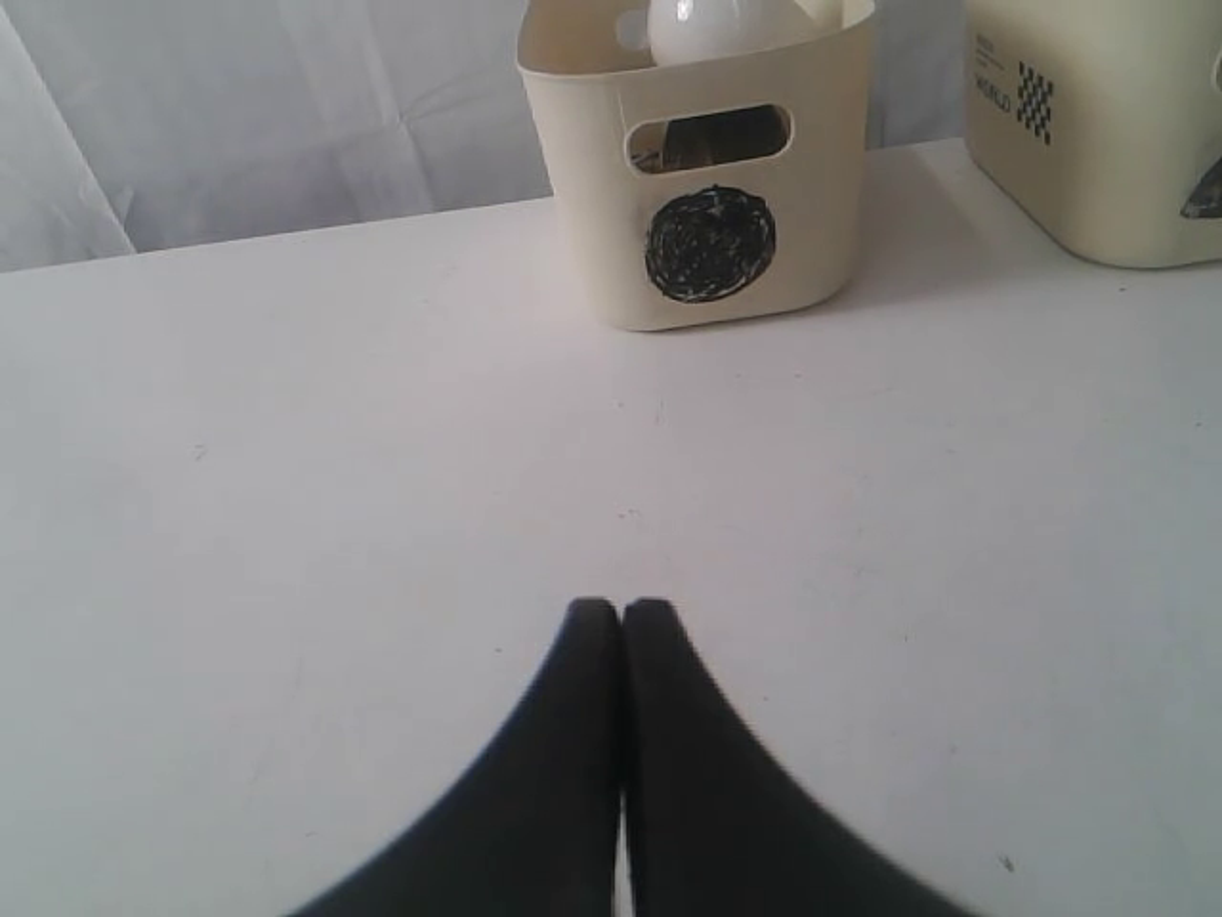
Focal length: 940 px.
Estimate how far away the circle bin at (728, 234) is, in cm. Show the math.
Physical span ≈ 15.8 cm
Edge pixels: (548, 165), (863, 165)
Apparent span = 863 − 548 = 315 px
Depth = focal length × physical span ÷ apparent span = 940 × 15.8 ÷ 315 = 47.1 cm
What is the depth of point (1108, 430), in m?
0.395
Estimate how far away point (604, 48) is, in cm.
63.8
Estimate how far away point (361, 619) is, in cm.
36.6
